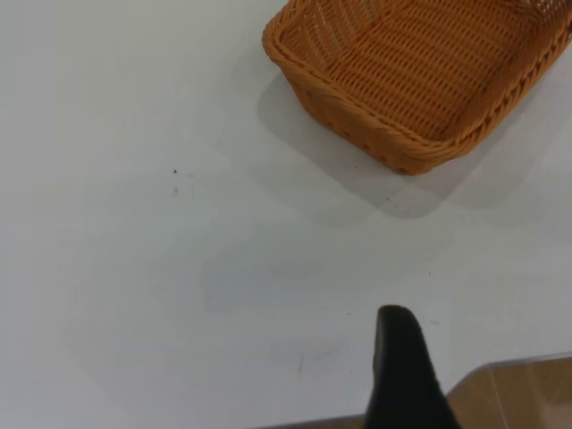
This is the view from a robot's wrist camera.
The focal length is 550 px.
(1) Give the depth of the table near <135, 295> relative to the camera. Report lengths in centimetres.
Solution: 44.7 cm
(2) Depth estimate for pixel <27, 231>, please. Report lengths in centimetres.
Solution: 47.6 cm
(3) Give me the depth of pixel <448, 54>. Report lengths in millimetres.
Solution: 529 mm
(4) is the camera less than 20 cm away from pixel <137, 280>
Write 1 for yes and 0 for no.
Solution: 0
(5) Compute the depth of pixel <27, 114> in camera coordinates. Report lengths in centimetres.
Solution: 53.2 cm
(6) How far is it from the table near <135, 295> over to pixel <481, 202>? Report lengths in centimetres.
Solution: 30.2 cm
